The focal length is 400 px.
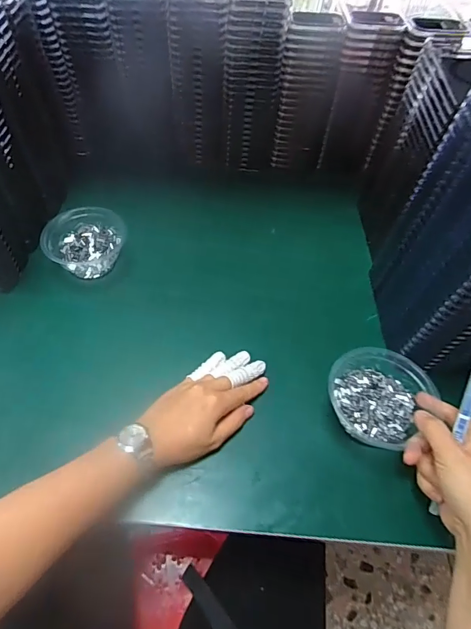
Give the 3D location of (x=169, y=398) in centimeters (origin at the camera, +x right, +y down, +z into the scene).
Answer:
(-7.3, 9.0, 44.1)

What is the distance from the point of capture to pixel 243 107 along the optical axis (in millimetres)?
622

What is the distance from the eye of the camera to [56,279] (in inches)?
21.35

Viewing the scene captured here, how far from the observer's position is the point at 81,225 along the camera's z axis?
1.883ft

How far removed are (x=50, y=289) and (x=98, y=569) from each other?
50.3cm

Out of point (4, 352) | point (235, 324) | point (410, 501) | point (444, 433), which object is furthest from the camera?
point (235, 324)

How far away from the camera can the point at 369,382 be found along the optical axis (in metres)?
0.479

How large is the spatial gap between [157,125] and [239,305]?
35.2cm

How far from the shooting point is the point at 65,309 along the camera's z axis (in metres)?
0.523

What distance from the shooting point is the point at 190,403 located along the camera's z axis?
43.2 centimetres

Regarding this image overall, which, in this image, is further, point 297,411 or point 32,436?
point 297,411

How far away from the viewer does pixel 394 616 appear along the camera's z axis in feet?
3.440

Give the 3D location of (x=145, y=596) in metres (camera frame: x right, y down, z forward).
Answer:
(-0.136, 0.416, 0.620)

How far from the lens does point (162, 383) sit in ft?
1.821

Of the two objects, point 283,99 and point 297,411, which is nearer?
point 297,411

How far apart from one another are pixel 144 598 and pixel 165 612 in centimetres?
3.7

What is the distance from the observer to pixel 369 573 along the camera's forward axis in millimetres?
1088

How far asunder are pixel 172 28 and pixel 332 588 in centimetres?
123.8

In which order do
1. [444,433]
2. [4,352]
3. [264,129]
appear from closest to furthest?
[444,433] → [4,352] → [264,129]

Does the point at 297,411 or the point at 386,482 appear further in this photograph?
the point at 297,411

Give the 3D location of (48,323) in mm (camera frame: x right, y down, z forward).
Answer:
(-244, 11, 509)

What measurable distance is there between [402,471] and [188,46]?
621 millimetres

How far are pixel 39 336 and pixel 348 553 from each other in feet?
3.245
